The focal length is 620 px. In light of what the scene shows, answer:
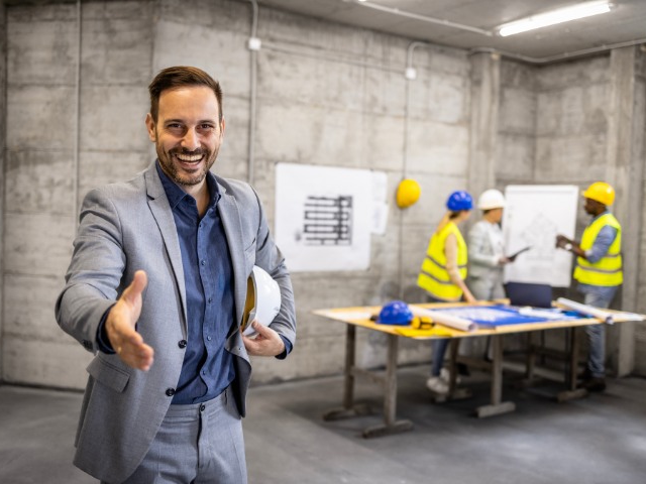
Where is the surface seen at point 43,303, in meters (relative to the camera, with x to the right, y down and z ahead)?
(-2.42, 0.53, 5.45)

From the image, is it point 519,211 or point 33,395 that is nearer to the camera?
point 33,395

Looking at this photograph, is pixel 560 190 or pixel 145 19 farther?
pixel 560 190

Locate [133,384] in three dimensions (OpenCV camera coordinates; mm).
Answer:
(-417, 315, 1381)

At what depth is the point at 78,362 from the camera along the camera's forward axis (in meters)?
5.39

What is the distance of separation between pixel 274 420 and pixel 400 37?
162 inches

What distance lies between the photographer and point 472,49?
23.1 ft

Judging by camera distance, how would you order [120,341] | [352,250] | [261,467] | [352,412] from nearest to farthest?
1. [120,341]
2. [261,467]
3. [352,412]
4. [352,250]

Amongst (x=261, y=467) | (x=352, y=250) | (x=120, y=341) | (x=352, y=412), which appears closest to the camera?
(x=120, y=341)

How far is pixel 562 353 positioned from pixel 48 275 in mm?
4871

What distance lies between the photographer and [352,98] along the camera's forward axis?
628 centimetres

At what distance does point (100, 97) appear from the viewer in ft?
17.4

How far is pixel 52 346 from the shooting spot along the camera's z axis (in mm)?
5433

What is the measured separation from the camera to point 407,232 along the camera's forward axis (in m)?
6.74

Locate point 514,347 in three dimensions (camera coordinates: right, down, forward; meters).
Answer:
(2.38, 1.31, 7.70)

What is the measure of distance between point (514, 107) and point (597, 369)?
10.7ft

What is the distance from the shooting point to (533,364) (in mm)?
6248

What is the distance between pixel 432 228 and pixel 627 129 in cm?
226

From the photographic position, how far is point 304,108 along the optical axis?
5.97 meters

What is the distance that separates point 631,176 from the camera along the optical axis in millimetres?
6478

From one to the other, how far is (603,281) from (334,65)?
3.43m

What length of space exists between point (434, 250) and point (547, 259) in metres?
1.70

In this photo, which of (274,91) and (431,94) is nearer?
(274,91)
